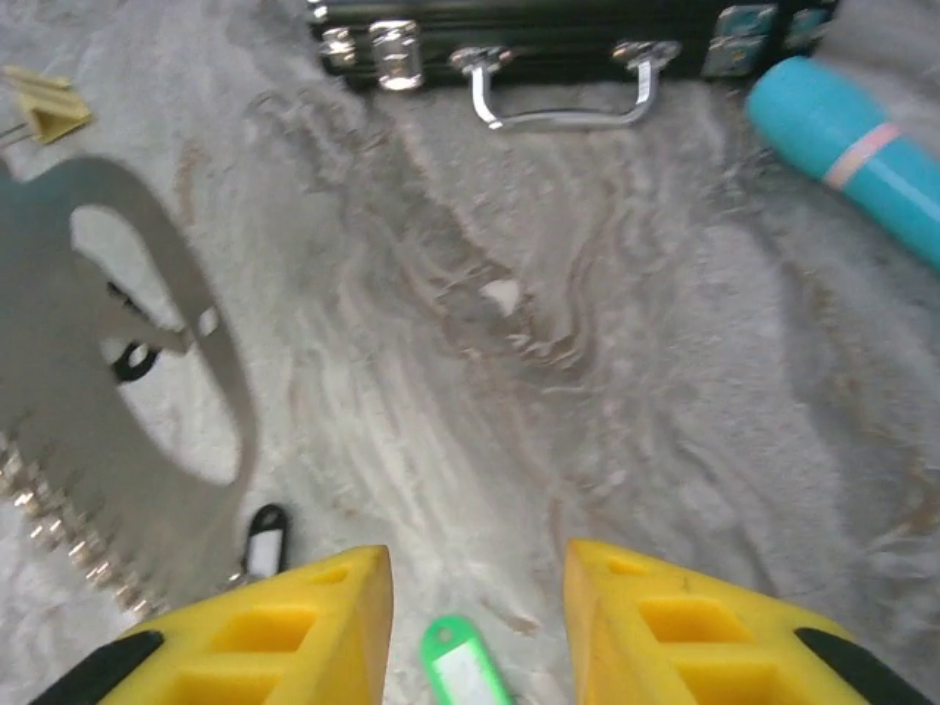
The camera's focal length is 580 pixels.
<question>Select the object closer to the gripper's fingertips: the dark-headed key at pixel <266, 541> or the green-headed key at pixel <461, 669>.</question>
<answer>The green-headed key</answer>
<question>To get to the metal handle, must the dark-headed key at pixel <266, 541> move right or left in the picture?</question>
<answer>Right</answer>
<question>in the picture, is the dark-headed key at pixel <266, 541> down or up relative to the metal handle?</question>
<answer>Down</answer>
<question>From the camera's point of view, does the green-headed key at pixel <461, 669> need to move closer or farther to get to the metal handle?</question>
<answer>Farther</answer>
